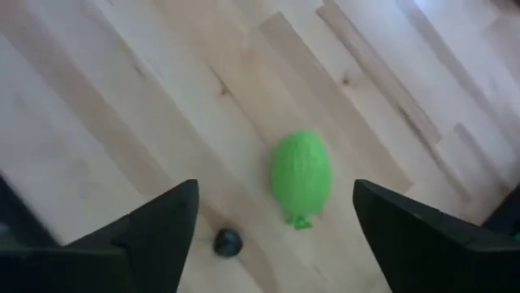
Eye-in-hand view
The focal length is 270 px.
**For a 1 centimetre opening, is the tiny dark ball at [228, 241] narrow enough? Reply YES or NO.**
NO.

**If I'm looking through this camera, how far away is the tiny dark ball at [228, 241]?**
Around 22 centimetres.

